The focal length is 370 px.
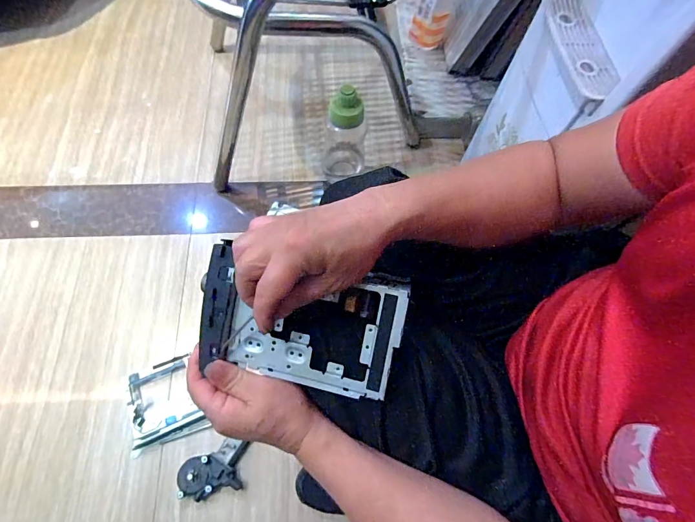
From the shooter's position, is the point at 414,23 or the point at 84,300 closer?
the point at 84,300

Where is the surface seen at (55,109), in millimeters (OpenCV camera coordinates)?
(-839, -436, 1069)

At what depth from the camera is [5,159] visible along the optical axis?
3.290 ft

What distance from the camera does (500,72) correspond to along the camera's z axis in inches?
43.36

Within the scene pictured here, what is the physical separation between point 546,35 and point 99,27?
1361mm

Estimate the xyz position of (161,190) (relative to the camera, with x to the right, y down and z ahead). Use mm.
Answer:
(-497, -187, 991)

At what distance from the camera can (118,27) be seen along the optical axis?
4.051ft

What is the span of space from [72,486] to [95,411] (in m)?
0.135

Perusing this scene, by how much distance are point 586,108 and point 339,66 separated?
889mm

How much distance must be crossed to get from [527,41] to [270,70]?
778 mm

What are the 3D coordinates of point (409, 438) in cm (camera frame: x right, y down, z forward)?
(6.1, 17.6, 36.9)

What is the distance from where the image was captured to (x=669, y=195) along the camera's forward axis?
0.265 meters

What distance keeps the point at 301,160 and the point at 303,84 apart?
0.968ft

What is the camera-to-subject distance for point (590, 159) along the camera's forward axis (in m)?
0.357

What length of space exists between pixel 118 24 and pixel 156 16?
0.415 ft

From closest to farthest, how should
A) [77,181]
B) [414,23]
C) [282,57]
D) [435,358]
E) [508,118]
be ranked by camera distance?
[435,358] → [508,118] → [77,181] → [414,23] → [282,57]

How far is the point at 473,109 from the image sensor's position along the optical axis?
1.006m

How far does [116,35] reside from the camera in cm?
121.1

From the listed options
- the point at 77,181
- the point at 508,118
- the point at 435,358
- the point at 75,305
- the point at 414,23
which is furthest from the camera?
the point at 414,23

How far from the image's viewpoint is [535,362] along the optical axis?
0.379 meters

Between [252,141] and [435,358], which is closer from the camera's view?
[435,358]

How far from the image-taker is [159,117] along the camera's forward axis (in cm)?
109.1

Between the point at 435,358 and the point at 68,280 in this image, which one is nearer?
the point at 435,358
